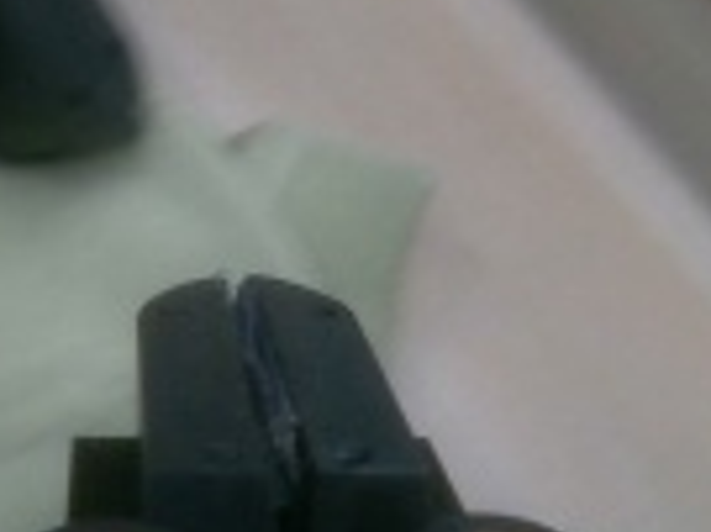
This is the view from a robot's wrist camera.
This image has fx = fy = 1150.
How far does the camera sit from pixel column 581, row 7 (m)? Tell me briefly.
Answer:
Pixel column 581, row 7 sits 0.209 m from the camera.
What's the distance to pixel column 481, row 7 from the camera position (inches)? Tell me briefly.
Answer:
Relative to the camera, pixel column 481, row 7 sits at a depth of 8.1 in.
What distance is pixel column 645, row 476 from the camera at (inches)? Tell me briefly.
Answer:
The distance from the camera to pixel column 645, row 476 is 6.5 in.
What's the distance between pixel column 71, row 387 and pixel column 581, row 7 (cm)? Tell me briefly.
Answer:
From pixel column 71, row 387 to pixel column 581, row 7 it is 11.3 cm.
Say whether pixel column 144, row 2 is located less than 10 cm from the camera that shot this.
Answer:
no
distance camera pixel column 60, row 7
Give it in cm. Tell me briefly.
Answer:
The distance between the lens and pixel column 60, row 7 is 15.0 cm.
